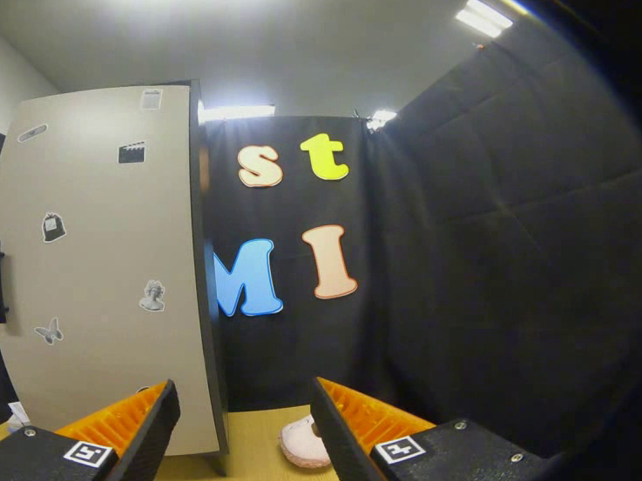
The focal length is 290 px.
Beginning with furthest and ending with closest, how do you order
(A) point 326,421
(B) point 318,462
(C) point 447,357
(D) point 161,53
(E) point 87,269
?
(D) point 161,53 → (C) point 447,357 → (B) point 318,462 → (E) point 87,269 → (A) point 326,421

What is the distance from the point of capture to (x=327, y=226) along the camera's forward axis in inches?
39.95

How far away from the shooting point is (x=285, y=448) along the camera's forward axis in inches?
18.06

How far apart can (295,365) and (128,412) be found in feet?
2.843

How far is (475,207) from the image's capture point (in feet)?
2.322

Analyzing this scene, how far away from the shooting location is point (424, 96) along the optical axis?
0.847m

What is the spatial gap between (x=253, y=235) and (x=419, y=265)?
581 millimetres

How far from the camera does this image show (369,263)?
1.009 metres

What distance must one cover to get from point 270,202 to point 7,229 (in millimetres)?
856

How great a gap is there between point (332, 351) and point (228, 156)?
0.914 m

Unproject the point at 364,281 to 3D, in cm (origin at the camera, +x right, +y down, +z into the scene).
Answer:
(16.1, 16.2, 98.5)

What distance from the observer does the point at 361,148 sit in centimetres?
116.3

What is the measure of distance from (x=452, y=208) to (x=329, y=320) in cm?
57.8

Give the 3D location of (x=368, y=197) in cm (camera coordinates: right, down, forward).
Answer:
(19.7, -19.1, 109.5)

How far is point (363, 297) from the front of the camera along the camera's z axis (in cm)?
96.9

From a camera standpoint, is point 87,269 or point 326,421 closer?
point 326,421

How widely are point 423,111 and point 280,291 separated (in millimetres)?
897

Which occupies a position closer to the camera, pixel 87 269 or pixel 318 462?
pixel 87 269

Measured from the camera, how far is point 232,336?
831 mm

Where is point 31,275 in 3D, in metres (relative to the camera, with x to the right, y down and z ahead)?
(-0.309, 0.038, 0.177)

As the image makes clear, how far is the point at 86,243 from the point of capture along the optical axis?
0.220 meters

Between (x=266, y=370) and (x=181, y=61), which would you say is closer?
(x=266, y=370)

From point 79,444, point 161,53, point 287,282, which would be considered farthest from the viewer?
point 161,53
